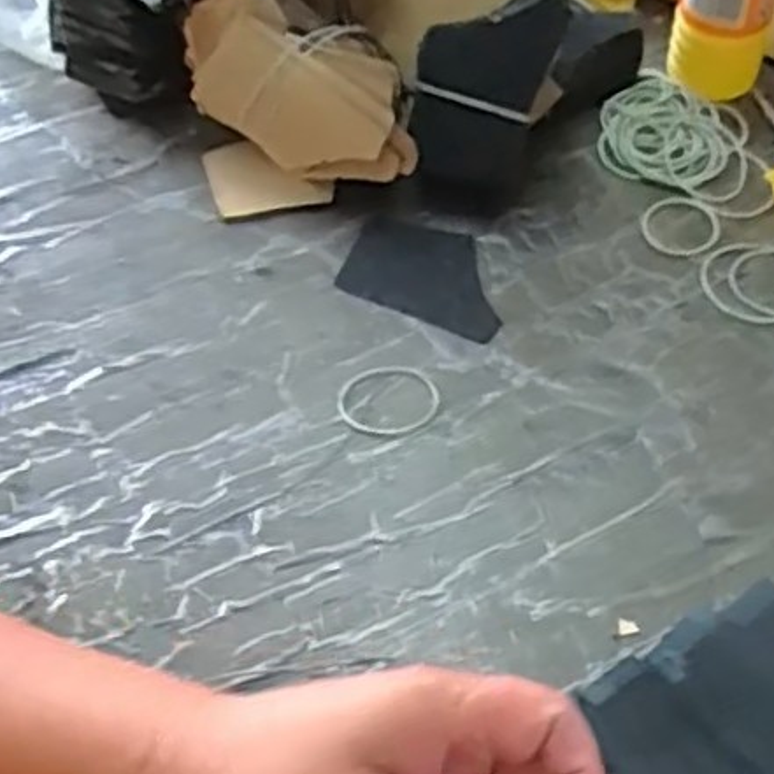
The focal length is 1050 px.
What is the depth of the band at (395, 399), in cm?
51.7
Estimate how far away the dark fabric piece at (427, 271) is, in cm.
56.2
